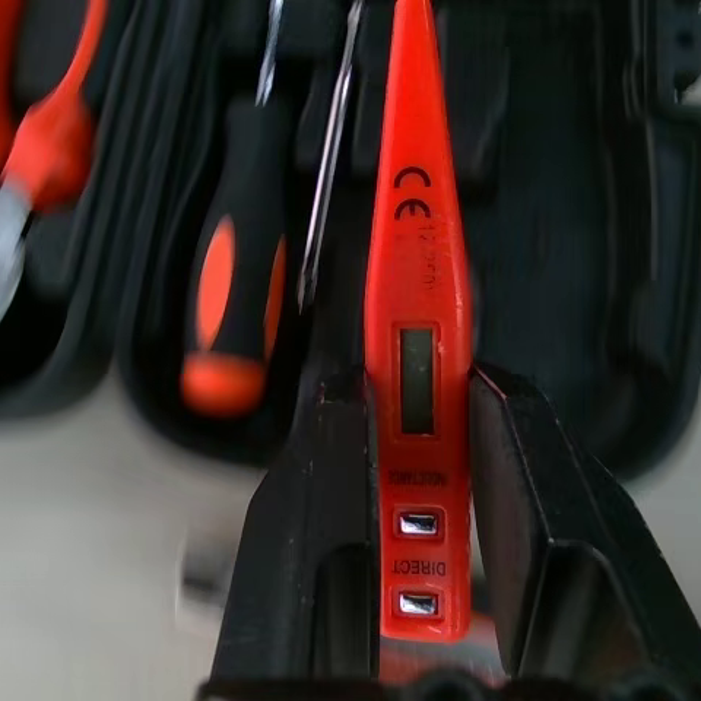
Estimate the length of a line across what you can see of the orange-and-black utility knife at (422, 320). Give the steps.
Actual size ≈ 1.7 cm
Edges: (365, 320), (472, 320)
Apparent size = 472 − 365 = 107 px
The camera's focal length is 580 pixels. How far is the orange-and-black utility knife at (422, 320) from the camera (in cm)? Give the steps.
Depth = focal length × actual size ÷ apparent size = 580 × 1.7 ÷ 107 = 9.2 cm
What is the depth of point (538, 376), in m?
0.154
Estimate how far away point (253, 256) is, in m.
0.145
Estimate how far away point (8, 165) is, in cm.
15.1
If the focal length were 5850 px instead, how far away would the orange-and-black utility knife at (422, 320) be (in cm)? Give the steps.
Depth = focal length × actual size ÷ apparent size = 5850 × 1.7 ÷ 107 = 92.9 cm
